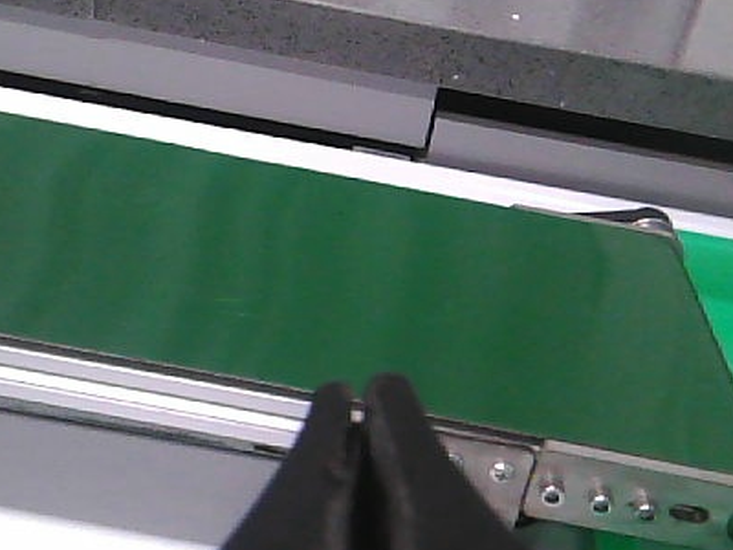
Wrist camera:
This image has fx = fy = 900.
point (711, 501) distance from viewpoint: 0.283 m
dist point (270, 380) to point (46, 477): 0.098 m
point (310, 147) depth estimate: 0.598 m
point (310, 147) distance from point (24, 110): 0.184 m
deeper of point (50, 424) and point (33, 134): point (33, 134)
